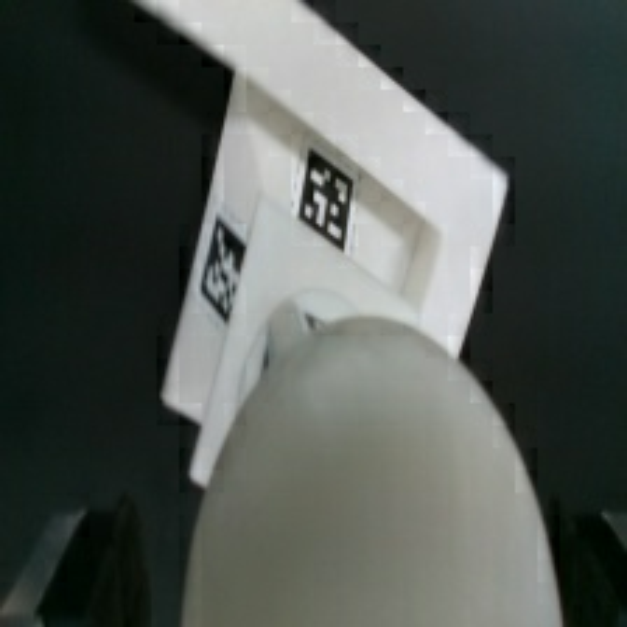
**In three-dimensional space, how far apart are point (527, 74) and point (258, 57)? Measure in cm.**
~12 centimeters

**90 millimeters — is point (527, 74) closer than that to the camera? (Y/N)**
N

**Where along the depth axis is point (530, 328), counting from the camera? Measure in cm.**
~22 centimeters

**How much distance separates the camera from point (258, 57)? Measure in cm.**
~16 centimeters

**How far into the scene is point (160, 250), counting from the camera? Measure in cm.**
~19 centimeters

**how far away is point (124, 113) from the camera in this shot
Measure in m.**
~0.18 meters

